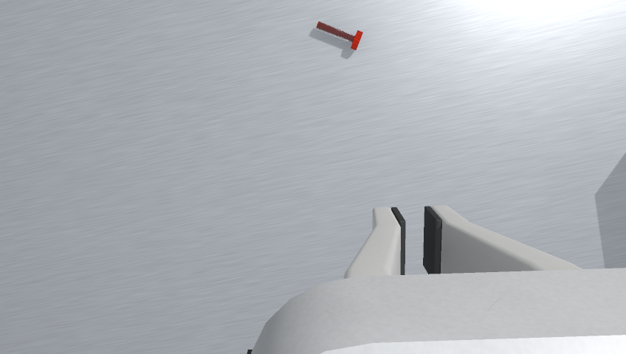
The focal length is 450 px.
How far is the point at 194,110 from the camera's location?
369 millimetres

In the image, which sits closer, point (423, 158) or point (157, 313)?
point (423, 158)

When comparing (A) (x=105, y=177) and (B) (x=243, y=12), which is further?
(A) (x=105, y=177)

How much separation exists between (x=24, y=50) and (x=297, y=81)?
0.734 ft

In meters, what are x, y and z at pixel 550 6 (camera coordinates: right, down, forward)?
(0.180, -0.130, 0.345)

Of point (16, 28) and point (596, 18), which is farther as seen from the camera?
point (16, 28)

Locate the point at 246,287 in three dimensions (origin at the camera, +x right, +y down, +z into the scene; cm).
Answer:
(-5.7, 9.4, 38.7)

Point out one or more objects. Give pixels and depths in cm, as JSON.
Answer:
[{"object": "bolt", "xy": [342, 34], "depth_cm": 34.6}]

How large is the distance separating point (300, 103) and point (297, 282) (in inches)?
5.90

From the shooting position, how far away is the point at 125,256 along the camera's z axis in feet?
1.274

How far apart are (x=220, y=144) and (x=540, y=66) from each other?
260 millimetres

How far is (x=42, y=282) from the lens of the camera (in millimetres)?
395

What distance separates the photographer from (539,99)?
0.355 meters

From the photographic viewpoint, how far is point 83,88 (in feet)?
1.216

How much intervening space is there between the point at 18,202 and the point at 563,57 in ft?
1.508

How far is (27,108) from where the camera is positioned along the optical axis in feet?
1.231

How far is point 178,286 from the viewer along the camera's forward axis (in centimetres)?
39.0

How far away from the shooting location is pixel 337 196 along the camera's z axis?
37.3 cm
